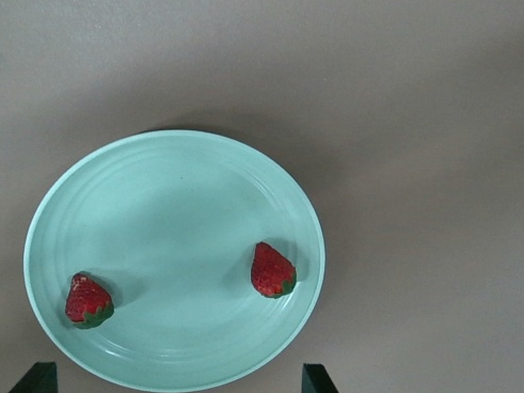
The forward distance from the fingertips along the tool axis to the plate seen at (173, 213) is 12.1 cm.
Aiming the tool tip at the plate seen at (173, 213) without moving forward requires 1.3 cm to the left and 5.4 cm up.
